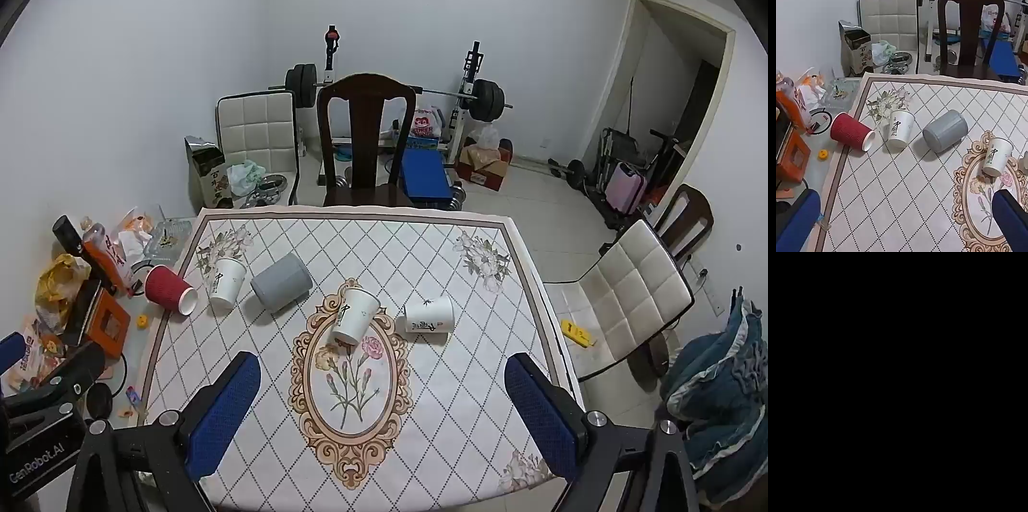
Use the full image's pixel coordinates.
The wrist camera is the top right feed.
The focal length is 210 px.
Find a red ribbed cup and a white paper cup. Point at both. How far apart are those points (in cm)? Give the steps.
Red ribbed cup: at (851, 132), depth ≈ 54.9 cm
White paper cup: at (900, 128), depth ≈ 56.2 cm
Offset in the image plane ≈ 13.3 cm
Depth offset = 56.2 − 54.9 = 1.3 cm
Straight-line distance = √(offset in the image plane² + depth offset²) = √(13.3² + 1.3²) = 13.4 cm
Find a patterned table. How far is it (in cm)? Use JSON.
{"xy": [903, 205], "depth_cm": 49.3}
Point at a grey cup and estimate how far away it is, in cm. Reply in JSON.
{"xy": [945, 130], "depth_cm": 53.0}
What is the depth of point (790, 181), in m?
0.535
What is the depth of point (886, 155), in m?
0.579
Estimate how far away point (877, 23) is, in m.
1.311
